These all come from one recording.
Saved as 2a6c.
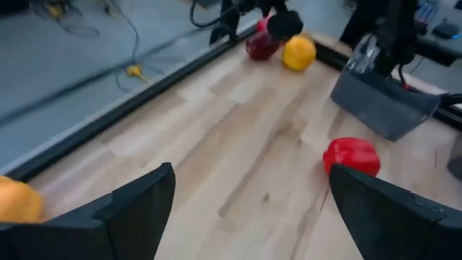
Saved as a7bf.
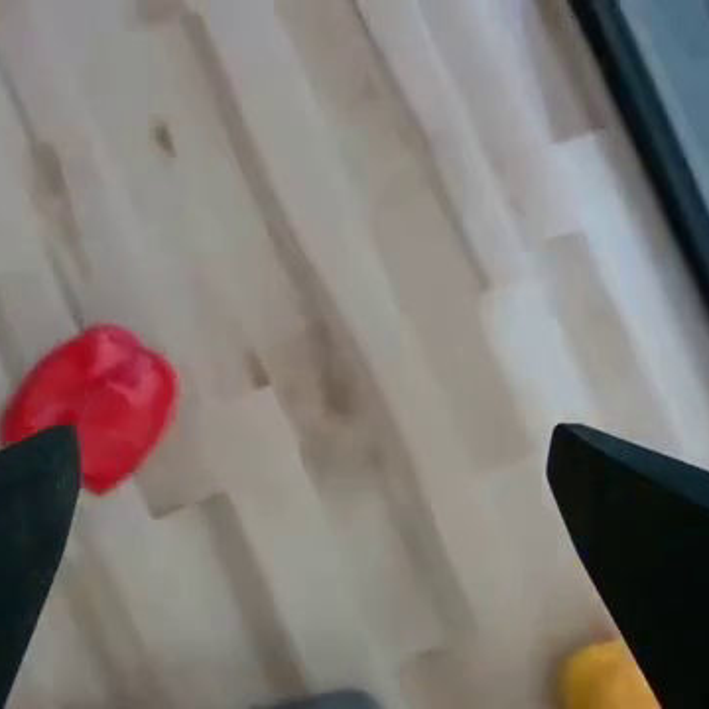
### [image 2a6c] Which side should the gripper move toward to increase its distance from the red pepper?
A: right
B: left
B

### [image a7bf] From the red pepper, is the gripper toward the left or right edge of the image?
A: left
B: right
B

